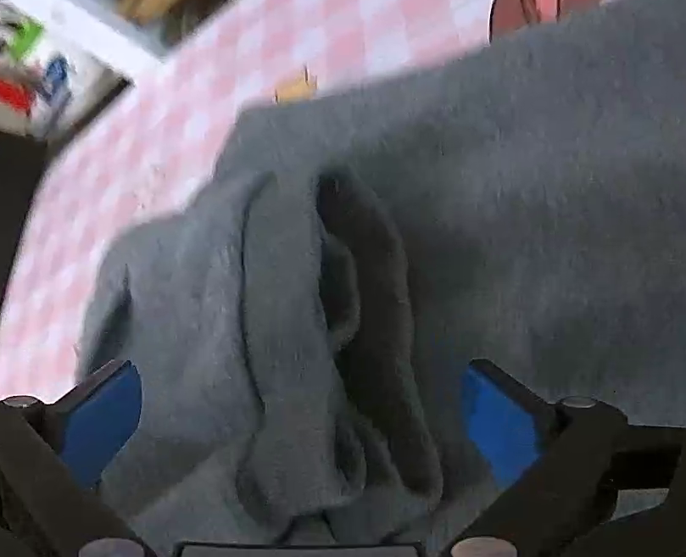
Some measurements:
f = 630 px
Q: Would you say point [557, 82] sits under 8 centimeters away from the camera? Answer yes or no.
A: No.
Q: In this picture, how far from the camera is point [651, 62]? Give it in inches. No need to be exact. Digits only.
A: 7
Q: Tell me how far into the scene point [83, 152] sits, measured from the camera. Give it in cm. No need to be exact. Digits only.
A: 55
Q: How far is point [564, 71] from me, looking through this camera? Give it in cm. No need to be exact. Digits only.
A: 20
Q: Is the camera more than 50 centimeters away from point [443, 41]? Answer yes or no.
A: No.
